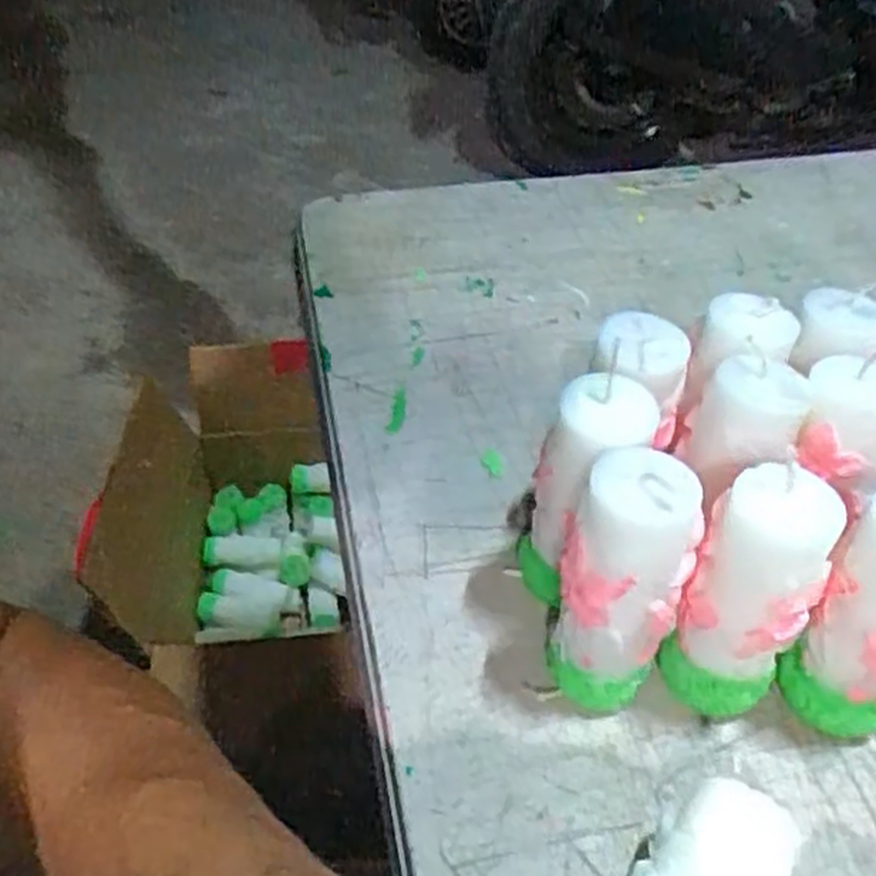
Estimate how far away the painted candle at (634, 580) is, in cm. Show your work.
Endpoints: (664, 453), (579, 705)
True span ≈ 9.8 cm
Span in pixels = √((664 − 579)² + (705 − 453)²) = 266 px
Focal length ≈ 880 px
Depth = focal length × true span ÷ span in pixels = 880 × 9.8 ÷ 266 = 32.4 cm
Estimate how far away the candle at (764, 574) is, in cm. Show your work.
Endpoints: (799, 465), (706, 716)
True span ≈ 9.7 cm
Span in pixels = √((799 − 706)² + (716 − 465)²) = 268 px
Depth = focal length × true span ÷ span in pixels = 880 × 9.7 ÷ 268 = 31.9 cm
